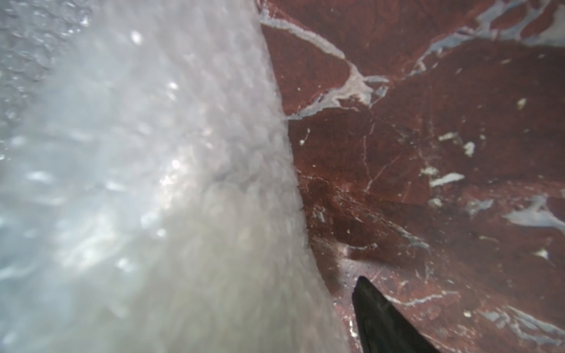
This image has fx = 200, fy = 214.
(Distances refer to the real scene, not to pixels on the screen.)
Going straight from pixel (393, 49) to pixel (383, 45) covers 0.4 centimeters.
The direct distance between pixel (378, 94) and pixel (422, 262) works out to 8.1 centimeters.
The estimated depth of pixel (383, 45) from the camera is 8.2 centimeters.
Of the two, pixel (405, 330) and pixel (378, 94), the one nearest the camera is pixel (405, 330).
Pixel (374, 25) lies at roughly 8.1 centimeters from the camera.
